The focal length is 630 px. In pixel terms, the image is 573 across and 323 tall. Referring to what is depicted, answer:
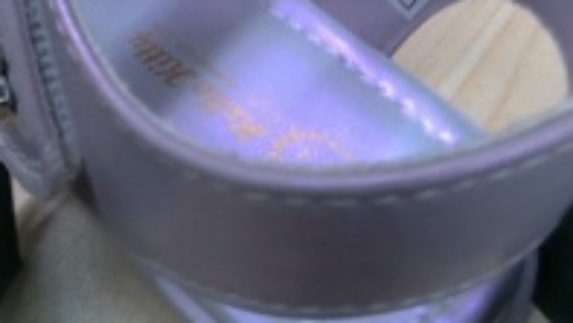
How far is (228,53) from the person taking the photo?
0.305 feet

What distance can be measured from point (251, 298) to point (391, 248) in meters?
0.015

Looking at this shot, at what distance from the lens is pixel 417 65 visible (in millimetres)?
125

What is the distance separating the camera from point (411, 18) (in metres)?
0.098

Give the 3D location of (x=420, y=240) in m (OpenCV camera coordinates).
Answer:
(0.010, 0.006, 0.050)

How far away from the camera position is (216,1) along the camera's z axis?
0.096 m

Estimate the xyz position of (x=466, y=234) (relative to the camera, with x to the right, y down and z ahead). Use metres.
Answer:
(0.014, 0.006, 0.051)

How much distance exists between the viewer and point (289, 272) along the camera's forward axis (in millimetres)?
57

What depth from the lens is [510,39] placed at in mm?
130

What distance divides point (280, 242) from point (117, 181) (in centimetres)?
1.5

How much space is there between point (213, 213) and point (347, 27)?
5.3 cm

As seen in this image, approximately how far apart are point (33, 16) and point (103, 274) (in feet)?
0.188

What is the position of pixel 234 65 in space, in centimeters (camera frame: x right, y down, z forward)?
(-0.8, -1.4, 9.2)

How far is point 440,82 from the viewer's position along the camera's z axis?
4.86 inches

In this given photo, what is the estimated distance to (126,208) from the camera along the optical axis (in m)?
0.061

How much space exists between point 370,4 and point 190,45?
0.088 feet

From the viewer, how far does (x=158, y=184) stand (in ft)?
0.158
